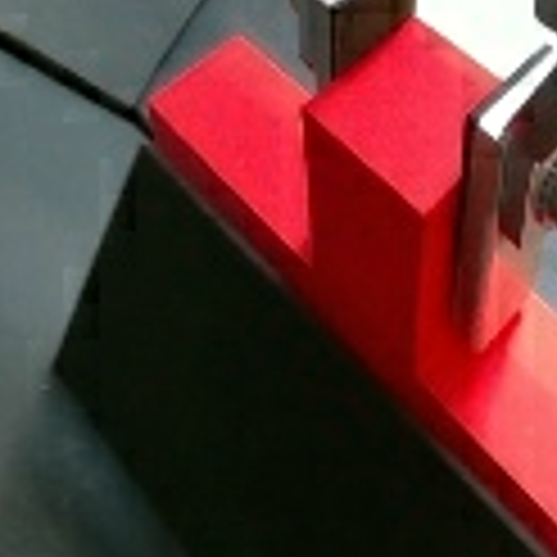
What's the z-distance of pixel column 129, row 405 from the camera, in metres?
about 0.171 m
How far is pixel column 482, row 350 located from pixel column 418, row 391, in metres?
about 0.014 m
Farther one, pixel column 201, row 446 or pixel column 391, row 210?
pixel column 201, row 446
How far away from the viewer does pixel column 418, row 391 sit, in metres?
about 0.136 m
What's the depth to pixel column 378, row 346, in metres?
about 0.141 m
